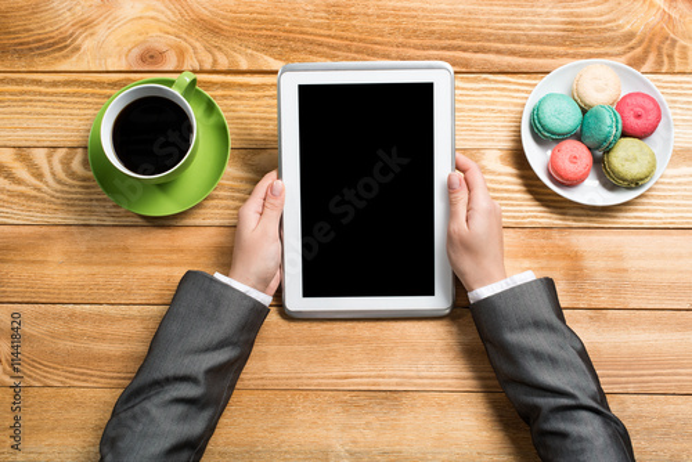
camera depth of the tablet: 65 cm
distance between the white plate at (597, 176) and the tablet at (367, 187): 23 cm
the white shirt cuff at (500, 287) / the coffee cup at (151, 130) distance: 36 cm
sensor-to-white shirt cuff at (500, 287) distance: 64 cm
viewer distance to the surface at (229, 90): 69 cm
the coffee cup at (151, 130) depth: 63 cm
